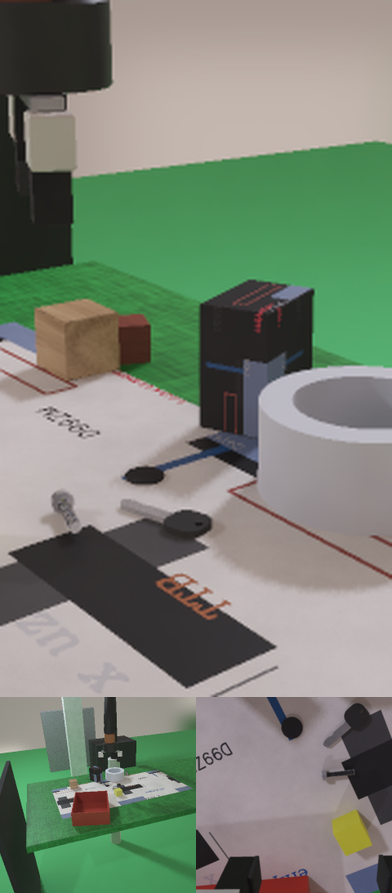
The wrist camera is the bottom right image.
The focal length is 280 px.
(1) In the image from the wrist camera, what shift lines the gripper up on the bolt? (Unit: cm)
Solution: right by 1.9 cm / up by 0.3 cm
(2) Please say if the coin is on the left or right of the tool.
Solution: left
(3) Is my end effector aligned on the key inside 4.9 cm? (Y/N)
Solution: N
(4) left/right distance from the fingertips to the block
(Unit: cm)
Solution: right by 3.4 cm
